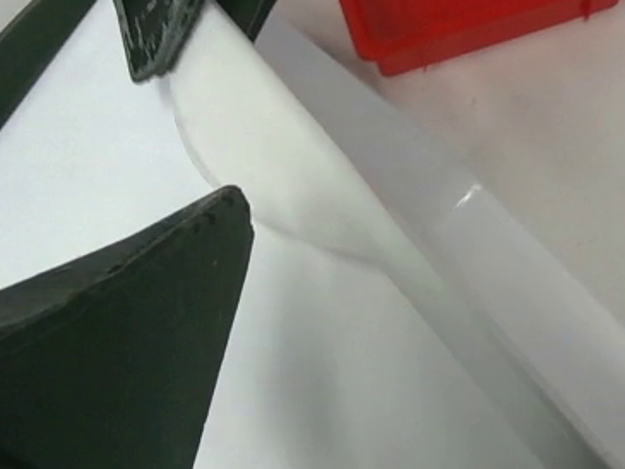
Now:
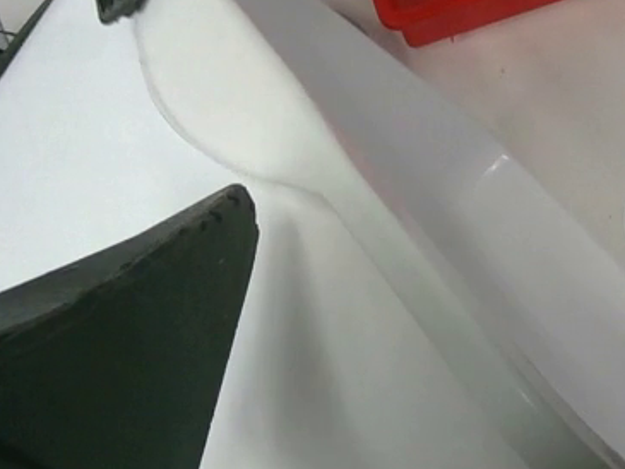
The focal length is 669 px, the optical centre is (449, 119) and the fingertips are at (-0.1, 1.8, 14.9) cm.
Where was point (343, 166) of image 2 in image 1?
[375, 214]
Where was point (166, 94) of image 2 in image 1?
[204, 155]
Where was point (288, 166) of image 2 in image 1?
[321, 216]
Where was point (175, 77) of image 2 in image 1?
[213, 133]
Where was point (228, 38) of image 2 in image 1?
[260, 98]
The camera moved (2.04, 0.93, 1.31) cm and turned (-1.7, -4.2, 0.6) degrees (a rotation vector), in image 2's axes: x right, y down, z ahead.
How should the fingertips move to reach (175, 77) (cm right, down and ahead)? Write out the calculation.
Match in image 1: (213, 133)
Lens distortion: small
Corrected for the turn = (213, 133) rotated by (1.7, 4.2, -0.6) degrees = (267, 115)
Disparity in x = 267 − 175 = 92 px
Pixels from centre = 267 − 449 = -182 px
Depth = (focal length × move right − pixels from centre × move ahead) / disparity = (669 × 2.04 − (-182) × 1.31) / 92 = (1364.76 − (-238.42)) / 92 = 1603.18 / 92 = 17.4 cm
Right of the camera = (x − centre x) × depth / focal length = (175 − 449) × 17.4 / 669 = -7.1 cm
Down from the camera = (y − centre y) × depth / focal length = (77 − 119) × 17.4 / 669 = -1.1 cm
From the fingertips = (right, down, depth) − fingertips = (-7.1, -1.1, 17.4) − (-0.1, 1.8, 14.9) = (-7.0, -2.9, 2.5) cm
Between the fingers? no
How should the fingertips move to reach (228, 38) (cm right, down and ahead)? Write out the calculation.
Match in image 1: (260, 98)
Lens distortion: small
Corrected for the turn = (260, 98) rotated by (1.7, 4.2, -0.6) degrees = (311, 80)
Disparity in x = 311 − 228 = 83 px
Pixels from centre = 311 − 449 = -138 px
Depth = (focal length × move right − pixels from centre × move ahead) / disparity = (669 × 2.04 − (-138) × 1.31) / 83 = (1364.76 − (-180.78)) / 83 = 1545.54 / 83 = 18.6 cm
Right of the camera = (x − centre x) × depth / focal length = (228 − 449) × 18.6 / 669 = -6.1 cm
Down from the camera = (y − centre y) × depth / focal length = (38 − 119) × 18.6 / 669 = -2.3 cm
From the fingertips = (right, down, depth) − fingertips = (-6.1, -2.3, 18.6) − (-0.1, 1.8, 14.9) = (-6.0, -4.1, 3.7) cm
Between the fingers? no
